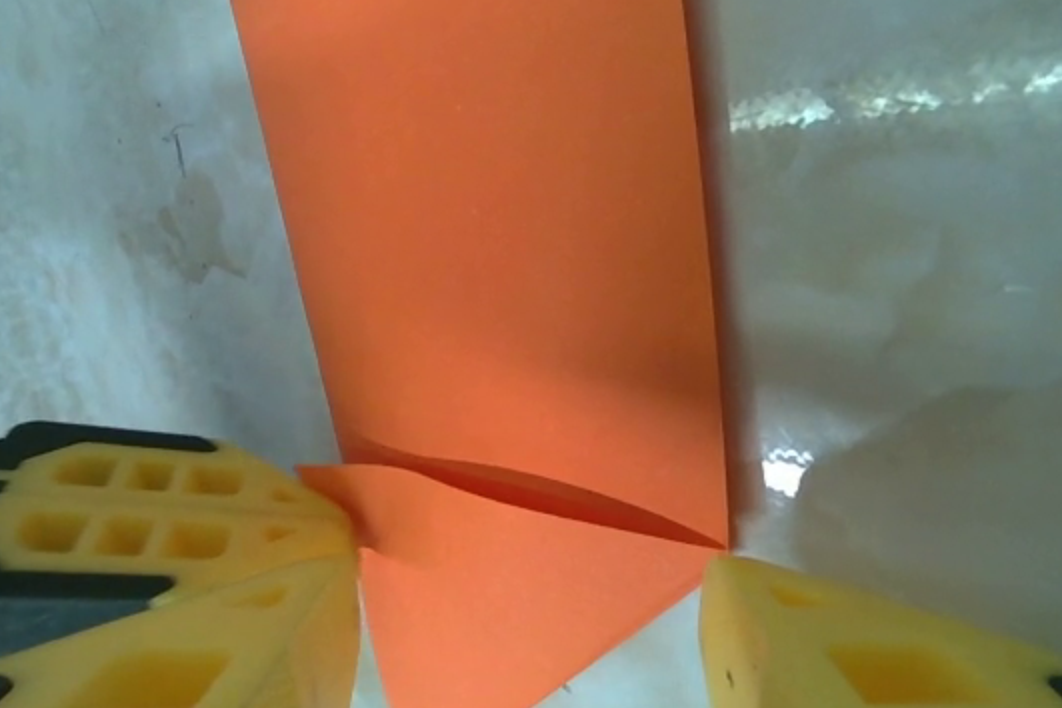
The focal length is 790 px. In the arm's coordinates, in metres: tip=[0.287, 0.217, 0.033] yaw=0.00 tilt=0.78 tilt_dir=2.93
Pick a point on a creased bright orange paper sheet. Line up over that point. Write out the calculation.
Creased bright orange paper sheet: at (461, 13)
Going straight down, the gripper lands at: (654, 509)
Gap right in the image ≈ -0.034 m
Gap up in the image ≈ 0.067 m
Image right, in the arm's axes = (cos(yaw), sin(yaw)) = (cos(0.00), sin(0.00)) = (1.000, 0.000)
Image up, in the arm's axes = (-sin(yaw), cos(yaw)) = (0.000, 1.000)
Move = gap right * image right + gap up * image up = -0.034 * (1.000, 0.000) + 0.067 * (0.000, 1.000) = (-0.034, 0.067) m
Target = tip + move = (0.287, 0.217) + (-0.034, 0.067) = (0.253, 0.284) m
Length of the move = sqrt((-0.034)^2 + 0.067^2) = 0.075 m
Lined up before the move (within 0.02 m)? 0.075 >= 0.02, so no
